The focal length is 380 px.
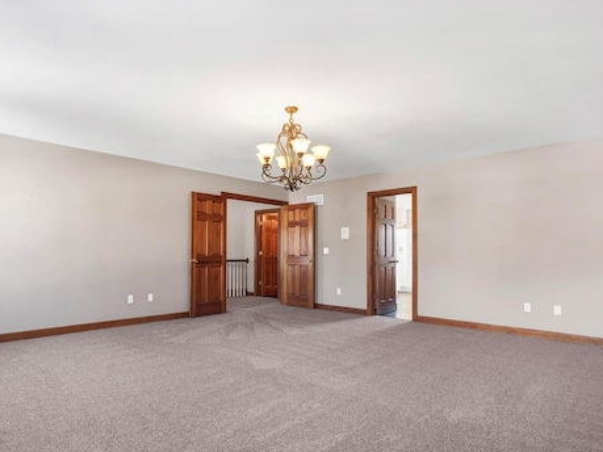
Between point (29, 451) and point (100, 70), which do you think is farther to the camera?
point (100, 70)

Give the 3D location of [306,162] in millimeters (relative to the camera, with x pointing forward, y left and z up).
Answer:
(3839, -39, 624)

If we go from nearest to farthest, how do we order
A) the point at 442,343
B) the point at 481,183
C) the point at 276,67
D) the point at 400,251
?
the point at 276,67, the point at 442,343, the point at 481,183, the point at 400,251

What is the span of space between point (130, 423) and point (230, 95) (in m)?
2.73

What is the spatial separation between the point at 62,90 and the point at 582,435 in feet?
15.2

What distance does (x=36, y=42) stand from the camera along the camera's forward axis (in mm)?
2534

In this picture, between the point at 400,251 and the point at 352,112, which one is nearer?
the point at 352,112

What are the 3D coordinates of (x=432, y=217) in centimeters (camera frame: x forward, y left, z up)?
(618, -205, 12)

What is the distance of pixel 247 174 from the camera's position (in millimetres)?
6895

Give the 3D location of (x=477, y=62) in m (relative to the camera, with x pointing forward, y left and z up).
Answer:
(2.99, -1.29, 1.20)

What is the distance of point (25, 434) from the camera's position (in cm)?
217

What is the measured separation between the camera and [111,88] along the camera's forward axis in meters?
3.27

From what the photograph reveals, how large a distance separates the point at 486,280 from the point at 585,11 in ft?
12.8

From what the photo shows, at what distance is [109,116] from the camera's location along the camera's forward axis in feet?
12.9

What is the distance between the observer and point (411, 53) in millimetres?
2835

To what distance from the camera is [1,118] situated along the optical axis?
3948 millimetres

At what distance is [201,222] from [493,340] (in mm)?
4687

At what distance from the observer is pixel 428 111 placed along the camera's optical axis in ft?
13.0

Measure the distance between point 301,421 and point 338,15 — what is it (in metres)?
2.56

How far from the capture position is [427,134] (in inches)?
186

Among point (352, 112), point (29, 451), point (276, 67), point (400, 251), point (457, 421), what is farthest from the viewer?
point (400, 251)

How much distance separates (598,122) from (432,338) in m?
3.02

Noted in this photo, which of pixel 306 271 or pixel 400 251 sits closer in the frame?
pixel 306 271
